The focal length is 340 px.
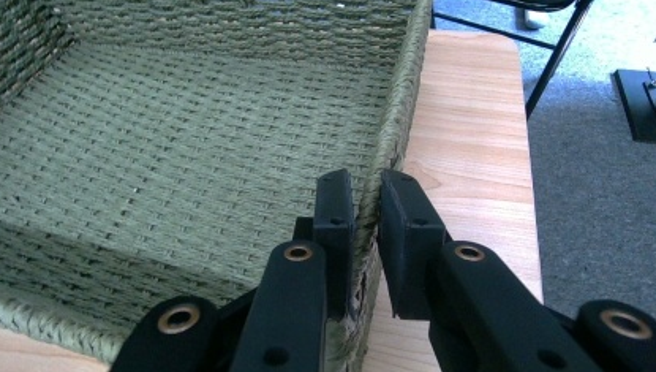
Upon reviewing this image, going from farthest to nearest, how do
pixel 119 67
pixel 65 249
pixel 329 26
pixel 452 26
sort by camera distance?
pixel 452 26
pixel 119 67
pixel 329 26
pixel 65 249

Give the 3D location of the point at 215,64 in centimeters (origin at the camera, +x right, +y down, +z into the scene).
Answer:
(-10.7, -11.7, 32.8)

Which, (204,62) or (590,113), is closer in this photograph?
(204,62)

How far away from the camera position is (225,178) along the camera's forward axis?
10.52 inches

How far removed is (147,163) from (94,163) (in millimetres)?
48

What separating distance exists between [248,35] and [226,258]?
0.199 meters

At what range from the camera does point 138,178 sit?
0.274 meters

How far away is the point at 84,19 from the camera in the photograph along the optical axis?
1.118 ft

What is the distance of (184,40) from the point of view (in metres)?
0.328

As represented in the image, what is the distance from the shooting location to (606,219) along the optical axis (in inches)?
33.15

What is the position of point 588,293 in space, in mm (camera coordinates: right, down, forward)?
(578, 238, 752)

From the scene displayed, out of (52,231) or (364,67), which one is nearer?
(52,231)

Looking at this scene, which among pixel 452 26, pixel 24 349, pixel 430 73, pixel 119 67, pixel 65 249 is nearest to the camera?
pixel 24 349

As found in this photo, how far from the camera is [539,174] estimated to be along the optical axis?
3.040 ft

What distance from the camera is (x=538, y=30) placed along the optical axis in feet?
4.070

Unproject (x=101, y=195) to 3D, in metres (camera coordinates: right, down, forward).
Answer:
(-0.177, 0.007, 0.268)

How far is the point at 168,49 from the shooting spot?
343 mm

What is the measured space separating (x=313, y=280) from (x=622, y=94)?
4.515 feet

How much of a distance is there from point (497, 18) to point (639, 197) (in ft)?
2.676

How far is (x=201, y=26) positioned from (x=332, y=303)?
12.20 inches

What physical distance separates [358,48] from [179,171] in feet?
0.587

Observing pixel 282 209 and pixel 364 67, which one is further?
pixel 364 67

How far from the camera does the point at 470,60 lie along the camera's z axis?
31.6cm
